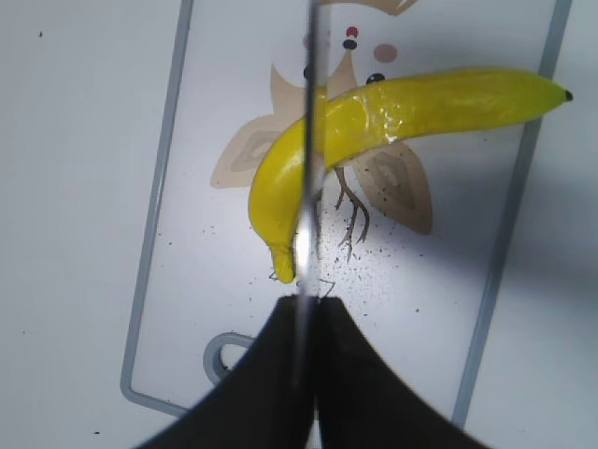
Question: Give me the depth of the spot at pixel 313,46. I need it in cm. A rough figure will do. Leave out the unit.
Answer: 28

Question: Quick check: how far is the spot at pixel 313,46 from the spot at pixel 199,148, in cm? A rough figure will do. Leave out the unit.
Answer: 10

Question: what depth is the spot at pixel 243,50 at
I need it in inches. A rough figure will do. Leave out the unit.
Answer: 11

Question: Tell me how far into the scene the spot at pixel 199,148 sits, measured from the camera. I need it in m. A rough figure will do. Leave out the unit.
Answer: 0.30

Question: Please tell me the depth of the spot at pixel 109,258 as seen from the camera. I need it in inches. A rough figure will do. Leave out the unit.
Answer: 13

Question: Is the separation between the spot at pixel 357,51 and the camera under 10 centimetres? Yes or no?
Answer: No.

